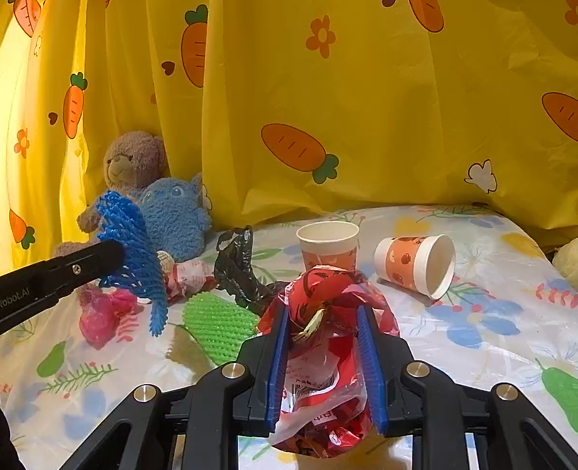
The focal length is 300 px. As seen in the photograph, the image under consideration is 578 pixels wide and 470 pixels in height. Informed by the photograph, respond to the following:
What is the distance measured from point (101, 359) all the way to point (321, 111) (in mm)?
530

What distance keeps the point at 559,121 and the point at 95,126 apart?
3.492 ft

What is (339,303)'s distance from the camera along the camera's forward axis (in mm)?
110

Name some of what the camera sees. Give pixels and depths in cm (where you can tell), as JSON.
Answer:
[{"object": "tipped orange cup", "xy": [414, 264], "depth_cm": 28.6}, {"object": "black plastic bag", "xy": [242, 268], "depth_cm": 30.8}, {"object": "green foam net", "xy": [218, 326]}, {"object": "upright orange paper cup", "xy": [329, 243], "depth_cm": 30.1}, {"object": "crumpled red snack wrapper", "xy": [329, 360], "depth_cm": 11.3}, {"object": "flowered tablecloth", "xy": [493, 322], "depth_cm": 23.5}]

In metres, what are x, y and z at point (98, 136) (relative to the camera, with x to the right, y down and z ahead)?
(-0.531, -0.269, 0.663)

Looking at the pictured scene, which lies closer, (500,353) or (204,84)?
(500,353)

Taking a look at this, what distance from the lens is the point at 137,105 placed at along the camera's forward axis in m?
0.63

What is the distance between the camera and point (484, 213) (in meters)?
0.43

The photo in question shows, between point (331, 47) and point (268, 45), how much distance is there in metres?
0.13

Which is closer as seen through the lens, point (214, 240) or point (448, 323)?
point (448, 323)

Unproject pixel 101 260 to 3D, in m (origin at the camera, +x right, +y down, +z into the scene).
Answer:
(-0.105, 0.013, 0.141)

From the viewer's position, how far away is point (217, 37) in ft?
1.35

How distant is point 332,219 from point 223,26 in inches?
15.89

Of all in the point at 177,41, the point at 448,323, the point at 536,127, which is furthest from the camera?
the point at 177,41

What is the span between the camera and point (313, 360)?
11.4 centimetres

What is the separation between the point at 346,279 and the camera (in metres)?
0.11

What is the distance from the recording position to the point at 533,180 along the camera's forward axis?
1.288 feet

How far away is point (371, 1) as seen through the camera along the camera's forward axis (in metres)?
0.33
